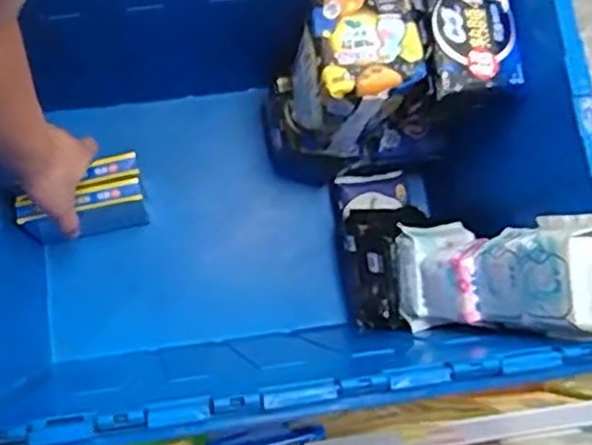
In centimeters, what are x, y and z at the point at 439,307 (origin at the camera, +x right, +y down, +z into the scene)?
(14.6, 8.7, 75.3)

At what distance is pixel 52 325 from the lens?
878 millimetres

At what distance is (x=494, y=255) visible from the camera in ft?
2.24

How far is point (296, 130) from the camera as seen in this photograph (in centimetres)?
84.0

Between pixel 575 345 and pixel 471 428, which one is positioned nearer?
pixel 575 345

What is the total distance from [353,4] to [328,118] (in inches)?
4.52

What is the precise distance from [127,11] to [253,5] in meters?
0.13

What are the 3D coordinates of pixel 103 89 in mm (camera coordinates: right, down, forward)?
(-221, -153, 779)

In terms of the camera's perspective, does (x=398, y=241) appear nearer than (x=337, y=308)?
Yes

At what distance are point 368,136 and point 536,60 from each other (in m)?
0.22

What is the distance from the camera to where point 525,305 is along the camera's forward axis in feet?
2.08

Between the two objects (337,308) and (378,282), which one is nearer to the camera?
(378,282)

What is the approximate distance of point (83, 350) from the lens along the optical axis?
34.83 inches

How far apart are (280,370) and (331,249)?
6.66 inches

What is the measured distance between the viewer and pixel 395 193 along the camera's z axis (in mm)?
918

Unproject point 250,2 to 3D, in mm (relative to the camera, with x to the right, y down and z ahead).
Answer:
(-48, -228, 716)

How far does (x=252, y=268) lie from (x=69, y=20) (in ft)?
1.33

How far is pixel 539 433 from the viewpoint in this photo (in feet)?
2.97

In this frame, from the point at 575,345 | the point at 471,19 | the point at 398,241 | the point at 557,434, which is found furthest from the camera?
the point at 557,434

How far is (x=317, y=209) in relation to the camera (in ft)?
3.08

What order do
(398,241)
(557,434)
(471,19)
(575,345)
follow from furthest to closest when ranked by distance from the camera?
(557,434) → (398,241) → (471,19) → (575,345)

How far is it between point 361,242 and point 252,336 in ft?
0.63

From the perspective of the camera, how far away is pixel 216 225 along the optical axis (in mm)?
952
